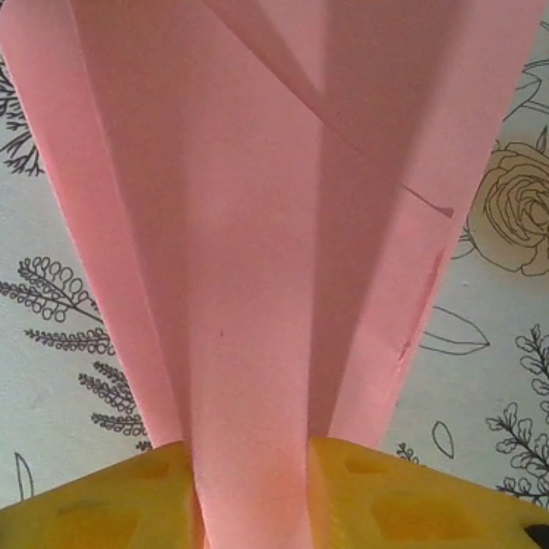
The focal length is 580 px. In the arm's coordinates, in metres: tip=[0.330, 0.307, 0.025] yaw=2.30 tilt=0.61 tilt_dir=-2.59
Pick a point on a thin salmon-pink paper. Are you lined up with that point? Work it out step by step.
Thin salmon-pink paper: pixel (264, 143)
Going straight down, the gripper lands at: (257, 466)
Gap right in the picture ≈ 0.001 m
Gap up in the picture ≈ 0.052 m
Picture right, in the arm's axes = (cos(yaw), sin(yaw)) = (cos(2.30), sin(2.30)) = (-0.666, 0.746)
Picture up, in the arm's axes = (-sin(yaw), cos(yaw)) = (-0.746, -0.666)
Move = gap right * picture right + gap up * picture up = 0.001 * (-0.666, 0.746) + 0.052 * (-0.746, -0.666) = (-0.039, -0.034) m
New position = tip + move = (0.330, 0.307) + (-0.039, -0.034) = (0.291, 0.273) m
Distance to move = sqrt((-0.039)^2 + (-0.034)^2) = 0.052 m
Lined up (within 0.02 m)? 0.052 >= 0.02, so no
